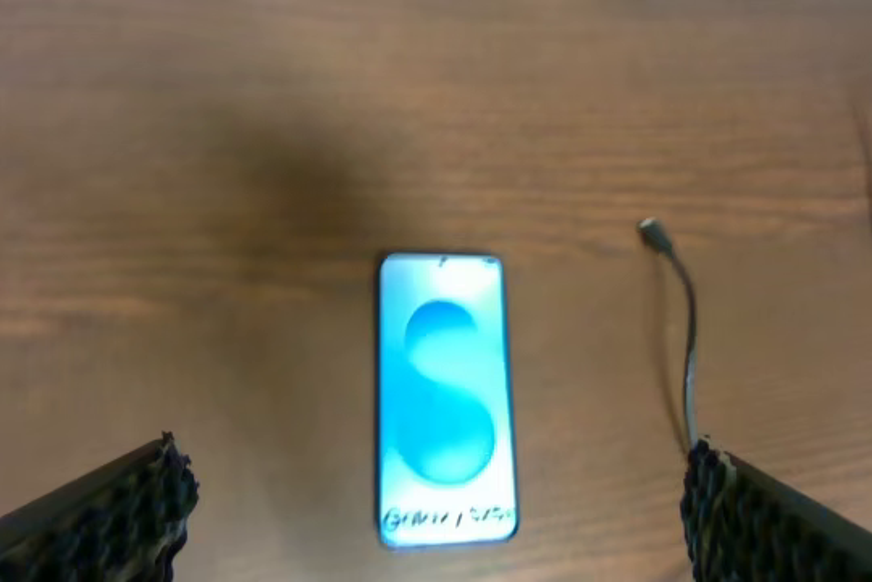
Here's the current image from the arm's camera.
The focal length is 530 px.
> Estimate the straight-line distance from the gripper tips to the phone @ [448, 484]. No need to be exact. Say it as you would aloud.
Twenty centimetres
